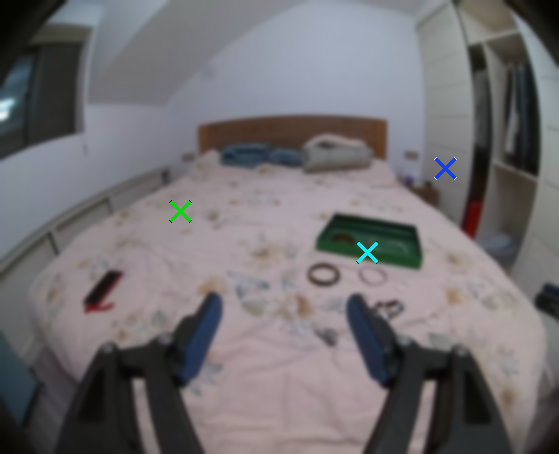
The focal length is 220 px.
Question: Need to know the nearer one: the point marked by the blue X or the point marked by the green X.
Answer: point marked by the green X

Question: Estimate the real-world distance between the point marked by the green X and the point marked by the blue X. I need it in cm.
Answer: 209.4

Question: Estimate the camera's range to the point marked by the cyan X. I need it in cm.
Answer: 53.2

